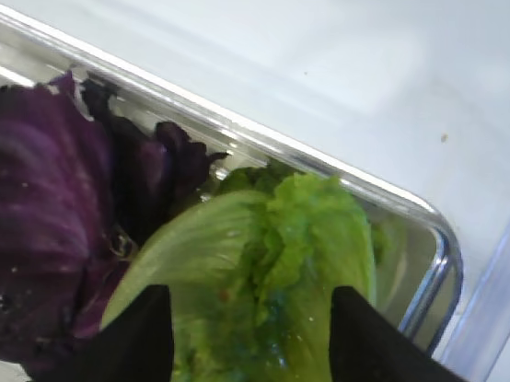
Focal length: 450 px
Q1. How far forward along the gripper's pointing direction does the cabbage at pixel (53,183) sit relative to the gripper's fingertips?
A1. Approximately 2.9 centimetres.

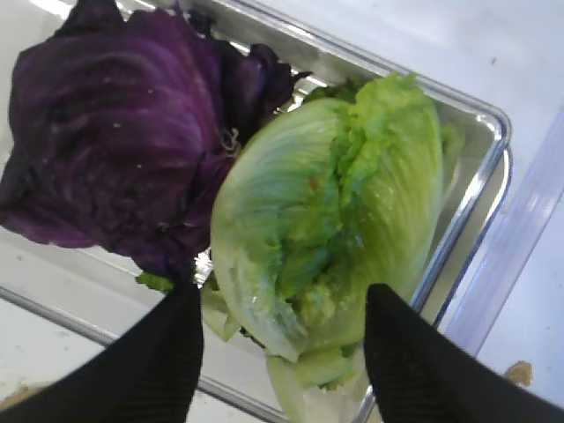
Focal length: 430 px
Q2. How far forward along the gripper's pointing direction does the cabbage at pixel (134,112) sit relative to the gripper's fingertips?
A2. Approximately 6.1 centimetres.

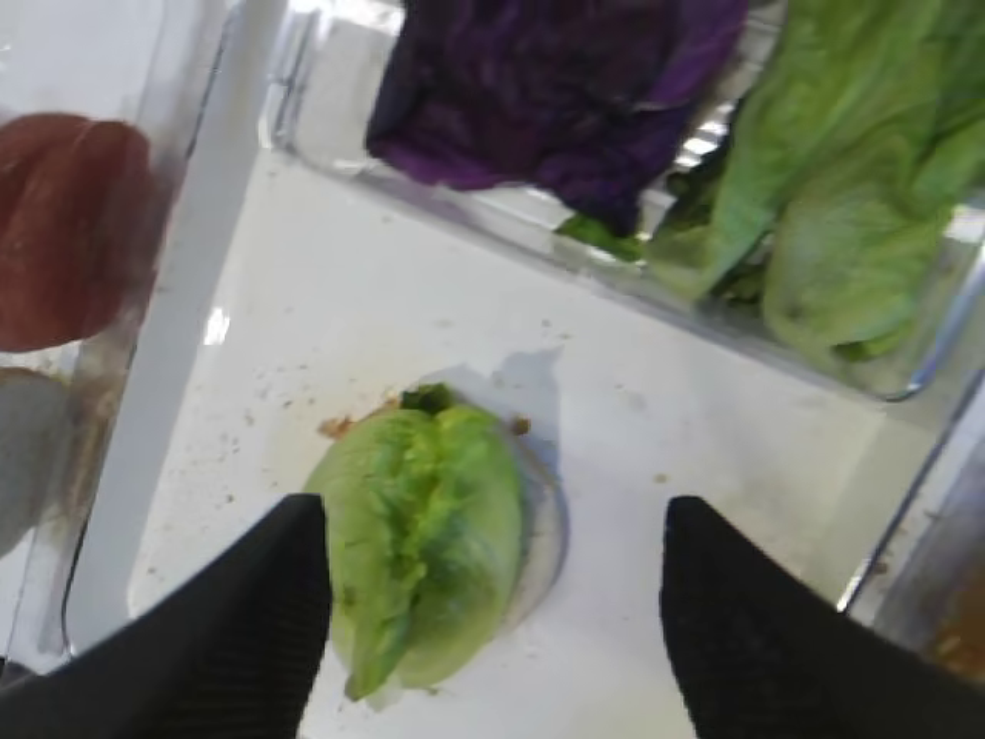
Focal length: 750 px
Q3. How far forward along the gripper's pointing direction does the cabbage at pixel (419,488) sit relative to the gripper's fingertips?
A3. Approximately 10.4 centimetres.

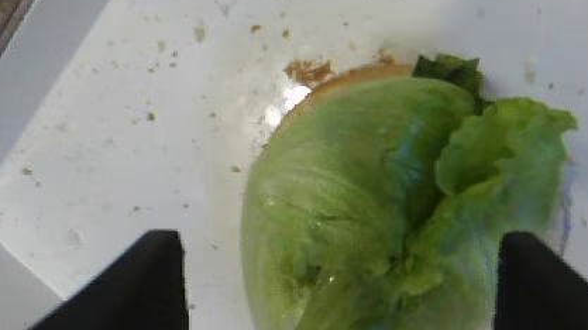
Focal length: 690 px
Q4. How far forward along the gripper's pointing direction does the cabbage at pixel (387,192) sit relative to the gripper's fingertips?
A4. Approximately 5.1 centimetres.

